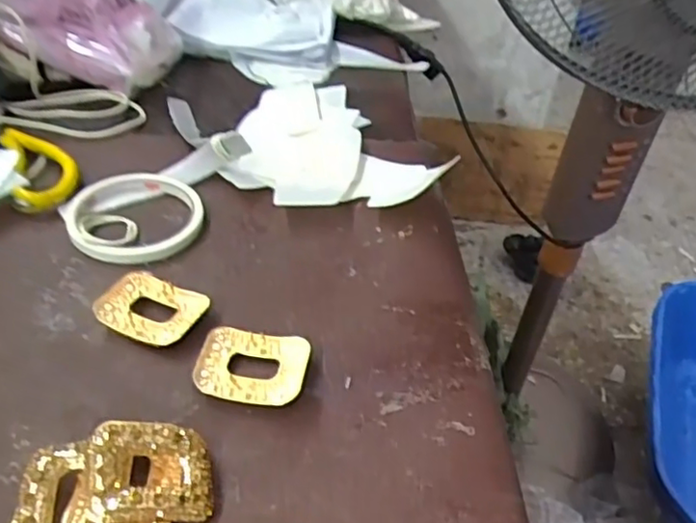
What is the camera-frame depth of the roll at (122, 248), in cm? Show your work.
Edges: (67, 232), (204, 207)
Real size parallel to the image plane: about 9.8 cm
Size in pixels = sqrt((204 - 67)^2 + (232 - 207)^2) = 139 px
Focal length: about 640 px
Depth = focal length * real size / size in pixels = 640 * 9.8 / 139 = 45.1 cm
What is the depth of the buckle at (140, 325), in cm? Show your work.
Edges: (105, 291), (192, 326)
Real size parallel to the image plane: about 5.7 cm
Size in pixels = sqrt((192 - 105)^2 + (326 - 291)^2) = 94 px
Depth = focal length * real size / size in pixels = 640 * 5.7 / 94 = 38.8 cm
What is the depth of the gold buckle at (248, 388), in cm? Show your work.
Edges: (196, 360), (305, 375)
Real size parallel to the image plane: about 6.1 cm
Size in pixels = sqrt((305 - 196)^2 + (375 - 360)^2) = 110 px
Depth = focal length * real size / size in pixels = 640 * 6.1 / 110 = 35.5 cm
